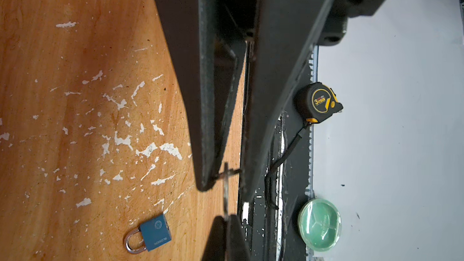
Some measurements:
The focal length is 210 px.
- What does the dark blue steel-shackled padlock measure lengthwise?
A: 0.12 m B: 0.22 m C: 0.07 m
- C
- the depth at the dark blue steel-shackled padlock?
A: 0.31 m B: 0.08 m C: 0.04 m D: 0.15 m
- A
